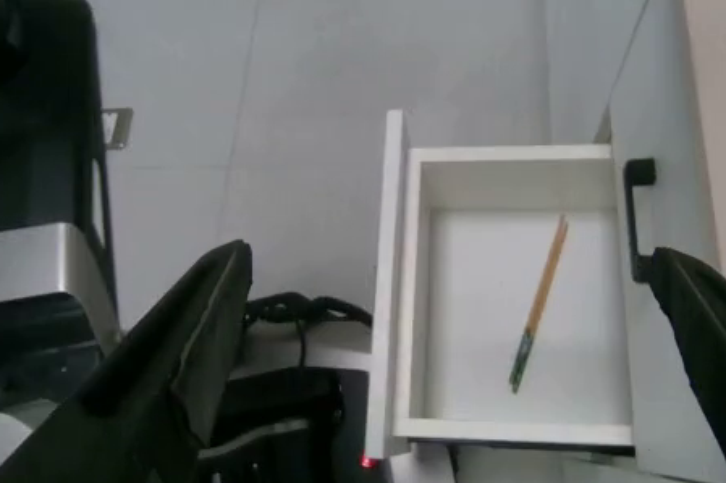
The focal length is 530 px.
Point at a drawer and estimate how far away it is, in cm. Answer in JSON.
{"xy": [476, 201], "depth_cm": 70.7}
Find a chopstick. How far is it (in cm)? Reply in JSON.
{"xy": [563, 220], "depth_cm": 72.3}
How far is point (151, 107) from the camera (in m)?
1.432
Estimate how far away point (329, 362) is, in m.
0.879
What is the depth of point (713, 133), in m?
0.312
